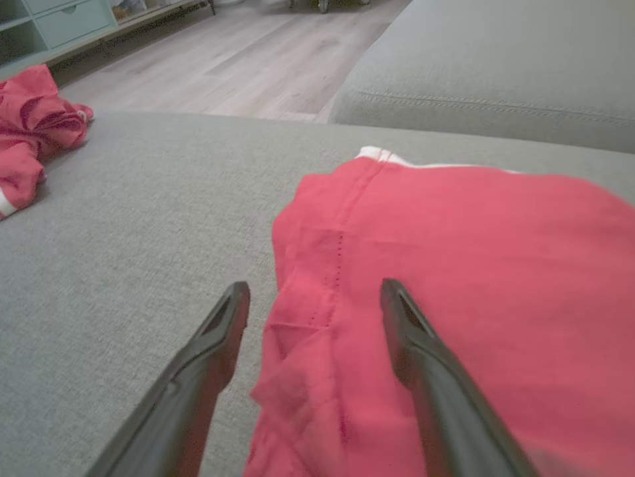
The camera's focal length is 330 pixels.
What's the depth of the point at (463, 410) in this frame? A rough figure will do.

6 centimetres

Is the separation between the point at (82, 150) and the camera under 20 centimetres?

No

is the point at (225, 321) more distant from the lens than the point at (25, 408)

No

